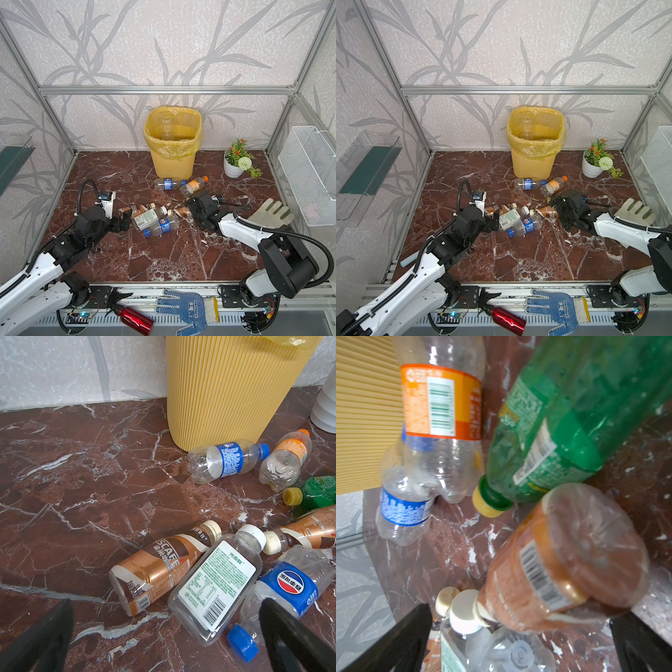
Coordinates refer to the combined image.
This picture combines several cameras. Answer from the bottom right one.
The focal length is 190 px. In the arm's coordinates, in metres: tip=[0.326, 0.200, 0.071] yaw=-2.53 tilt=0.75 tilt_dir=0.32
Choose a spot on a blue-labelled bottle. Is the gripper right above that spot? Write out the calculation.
Blue-labelled bottle: at (401, 510)
Going straight down, the gripper lands at: (516, 613)
Error right in the picture ≈ -0.177 m
Error up in the picture ≈ 0.013 m
Picture right, in the arm's axes = (cos(yaw), sin(yaw)) = (cos(-2.53), sin(-2.53)) = (-0.819, -0.574)
Picture up, in the arm's axes = (-sin(yaw), cos(yaw)) = (0.574, -0.819)
Move = error right × picture right + error up × picture up = -0.177 × (-0.819, -0.574) + 0.013 × (0.574, -0.819) = (0.152, 0.091) m
New position = tip + move = (0.326, 0.200) + (0.152, 0.091) = (0.478, 0.291) m
Distance to move = √(0.152² + 0.091²) = 0.177 m
Lined up (within 0.02 m)? 0.177 ≥ 0.02, so no
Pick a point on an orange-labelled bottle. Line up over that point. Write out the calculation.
Orange-labelled bottle: at (439, 422)
Going straight down, the gripper lands at: (516, 613)
Error right in the picture ≈ -0.075 m
Error up in the picture ≈ 0.089 m
Picture right, in the arm's axes = (cos(yaw), sin(yaw)) = (cos(-2.53), sin(-2.53)) = (-0.819, -0.574)
Picture up, in the arm's axes = (-sin(yaw), cos(yaw)) = (0.574, -0.819)
Move = error right × picture right + error up × picture up = -0.075 × (-0.819, -0.574) + 0.089 × (0.574, -0.819) = (0.113, -0.030) m
New position = tip + move = (0.326, 0.200) + (0.113, -0.030) = (0.439, 0.170) m
Distance to move = √(0.113² + (-0.030)²) = 0.117 m
Lined up already (within 0.02 m)? 0.117 ≥ 0.02, so no
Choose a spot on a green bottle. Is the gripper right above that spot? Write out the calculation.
Green bottle: at (562, 422)
Going straight down, the gripper lands at: (516, 613)
Error right in the picture ≈ 0.011 m
Error up in the picture ≈ 0.083 m
Picture right, in the arm's axes = (cos(yaw), sin(yaw)) = (cos(-2.53), sin(-2.53)) = (-0.819, -0.574)
Picture up, in the arm's axes = (-sin(yaw), cos(yaw)) = (0.574, -0.819)
Move = error right × picture right + error up × picture up = 0.011 × (-0.819, -0.574) + 0.083 × (0.574, -0.819) = (0.039, -0.074) m
New position = tip + move = (0.326, 0.200) + (0.039, -0.074) = (0.365, 0.126) m
Distance to move = √(0.039² + (-0.074)²) = 0.084 m
Lined up (within 0.02 m)? 0.084 ≥ 0.02, so no
